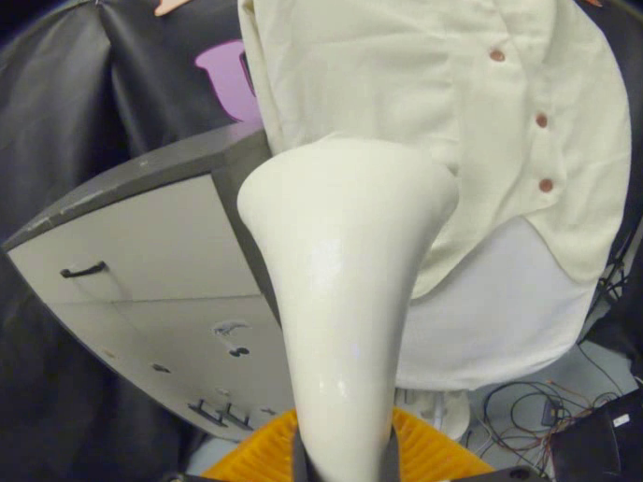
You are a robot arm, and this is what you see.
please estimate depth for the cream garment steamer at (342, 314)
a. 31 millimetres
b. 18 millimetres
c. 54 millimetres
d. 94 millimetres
d
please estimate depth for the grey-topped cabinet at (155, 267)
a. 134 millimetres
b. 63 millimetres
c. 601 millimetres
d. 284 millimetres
d
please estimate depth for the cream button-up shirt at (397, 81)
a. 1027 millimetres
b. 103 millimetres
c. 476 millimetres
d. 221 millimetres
d
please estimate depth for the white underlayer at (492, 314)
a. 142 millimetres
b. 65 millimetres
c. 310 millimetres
c
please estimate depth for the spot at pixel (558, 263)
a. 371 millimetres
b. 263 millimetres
b
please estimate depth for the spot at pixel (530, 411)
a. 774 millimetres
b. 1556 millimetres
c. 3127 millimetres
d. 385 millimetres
a
